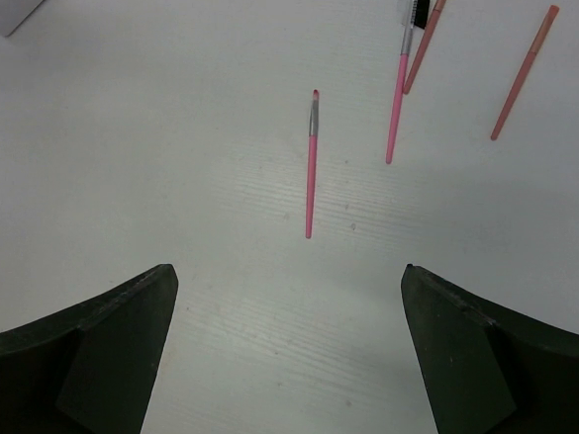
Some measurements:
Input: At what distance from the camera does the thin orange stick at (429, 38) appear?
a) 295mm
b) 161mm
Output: a
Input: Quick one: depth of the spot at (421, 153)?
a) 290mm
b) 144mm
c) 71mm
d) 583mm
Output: a
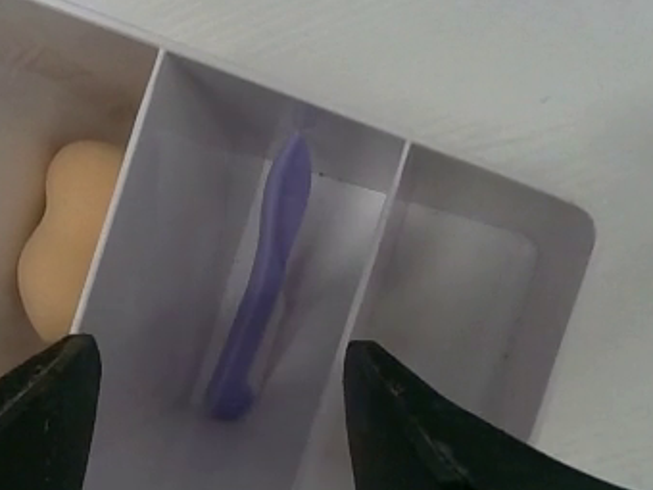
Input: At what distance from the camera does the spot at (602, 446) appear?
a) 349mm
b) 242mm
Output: b
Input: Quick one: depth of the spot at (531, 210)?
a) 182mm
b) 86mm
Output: a
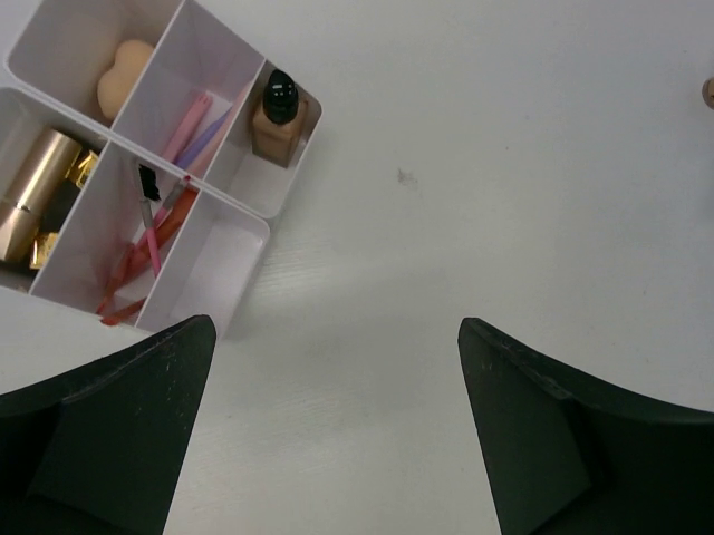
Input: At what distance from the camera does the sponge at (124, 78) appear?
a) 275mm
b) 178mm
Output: a
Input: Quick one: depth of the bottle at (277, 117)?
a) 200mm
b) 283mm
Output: b
